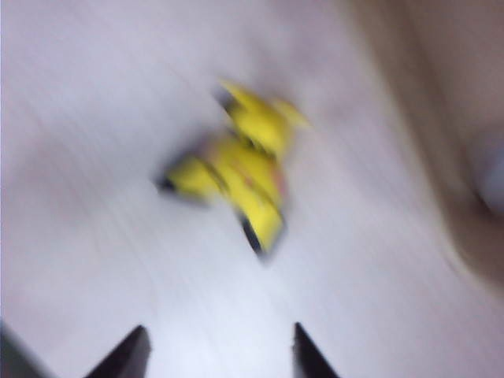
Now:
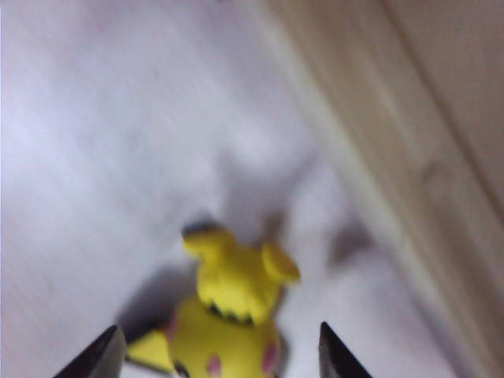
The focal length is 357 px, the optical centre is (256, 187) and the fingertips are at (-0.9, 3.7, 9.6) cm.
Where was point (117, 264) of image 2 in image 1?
[164, 119]
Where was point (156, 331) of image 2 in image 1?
[194, 156]
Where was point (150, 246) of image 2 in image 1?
[191, 107]
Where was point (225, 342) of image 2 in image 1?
[254, 165]
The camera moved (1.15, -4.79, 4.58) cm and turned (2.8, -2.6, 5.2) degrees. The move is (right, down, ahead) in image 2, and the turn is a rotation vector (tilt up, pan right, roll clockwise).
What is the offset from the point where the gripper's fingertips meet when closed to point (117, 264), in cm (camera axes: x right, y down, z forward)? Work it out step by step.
Match in image 1: (164, 119)
Lens distortion: small
Corrected for the turn = (164, 119) rotated by (-2.8, 2.6, -5.2) degrees = (177, 145)
Parallax in y = 145 − 264 = -119 px
Pixels from centre = 145 − 187 = -42 px
Depth = (focal length × move down − pixels from centre × move ahead) ÷ parallax = (357 × (-4.79) − (-42) × 4.58) ÷ (-119) = (-1710.03 − (-192.36)) ÷ (-119) = -1517.67 ÷ (-119) = 12.8 cm
Right of the camera = (x − centre x) × depth ÷ focal length = (117 − 256) × 12.8 ÷ 357 = -5.0 cm
Down from the camera = (y − centre y) × depth ÷ focal length = (264 − 187) × 12.8 ÷ 357 = 2.8 cm
Offset = (right, down, depth) − fingertips = (-5.0, 2.8, 12.8) − (-0.9, 3.7, 9.6) = (-4.1, -0.9, 3.2) cm
Is that point where the fingertips would close? no
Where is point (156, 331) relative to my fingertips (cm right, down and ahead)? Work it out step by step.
Match in image 1: (194, 156)
Lens distortion: small
Corrected for the turn = (194, 156) rotated by (-2.8, 2.6, -5.2) degrees = (209, 179)
Parallax in y = 179 − 331 = -152 px
Pixels from centre = 179 − 187 = -8 px
Depth = (focal length × move down − pixels from centre × move ahead) ÷ parallax = (357 × (-4.79) − (-8) × 4.58) ÷ (-152) = (-1710.03 − (-36.64)) ÷ (-152) = -1673.39 ÷ (-152) = 11.0 cm
Right of the camera = (x − centre x) × depth ÷ focal length = (156 − 256) × 11.0 ÷ 357 = -3.1 cm
Down from the camera = (y − centre y) × depth ÷ focal length = (331 − 187) × 11.0 ÷ 357 = 4.4 cm
Offset = (right, down, depth) − fingertips = (-3.1, 4.4, 11.0) − (-0.9, 3.7, 9.6) = (-2.2, 0.7, 1.4) cm
Is that point where the fingertips would close? maybe
